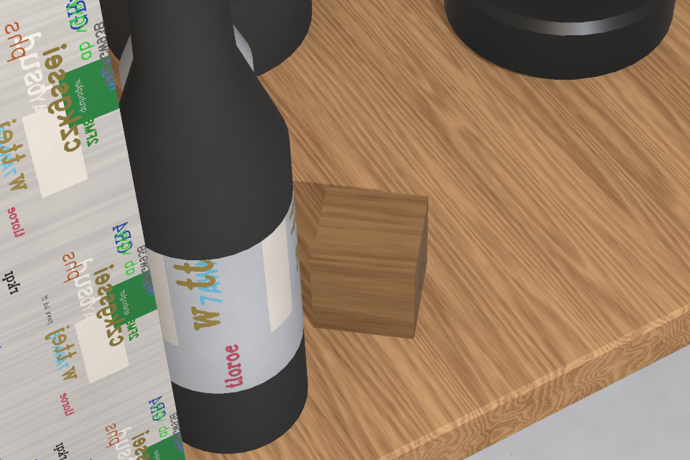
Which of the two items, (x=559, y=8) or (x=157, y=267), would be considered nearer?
(x=157, y=267)

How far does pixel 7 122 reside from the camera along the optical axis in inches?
15.44

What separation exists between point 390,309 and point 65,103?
24.7 centimetres

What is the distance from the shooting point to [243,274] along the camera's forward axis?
52.2cm

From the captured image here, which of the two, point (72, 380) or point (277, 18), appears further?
point (277, 18)

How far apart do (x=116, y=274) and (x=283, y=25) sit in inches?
11.64

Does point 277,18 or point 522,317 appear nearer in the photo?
point 522,317

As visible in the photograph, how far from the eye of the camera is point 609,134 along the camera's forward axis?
0.70 meters

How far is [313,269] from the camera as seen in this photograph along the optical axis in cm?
60.9

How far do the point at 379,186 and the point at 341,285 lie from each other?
0.280 ft

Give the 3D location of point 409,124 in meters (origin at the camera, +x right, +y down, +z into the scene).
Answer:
(0.029, -0.048, 0.711)

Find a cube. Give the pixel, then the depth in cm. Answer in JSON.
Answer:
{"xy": [369, 261], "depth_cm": 60.6}

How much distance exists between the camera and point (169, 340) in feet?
1.81

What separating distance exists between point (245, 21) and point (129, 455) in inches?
10.02

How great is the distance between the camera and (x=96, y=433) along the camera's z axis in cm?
49.9

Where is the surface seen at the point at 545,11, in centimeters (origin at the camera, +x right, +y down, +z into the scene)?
(9.0, -9.8, 70.7)

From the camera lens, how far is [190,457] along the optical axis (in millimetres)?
598

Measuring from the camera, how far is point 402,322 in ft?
2.05
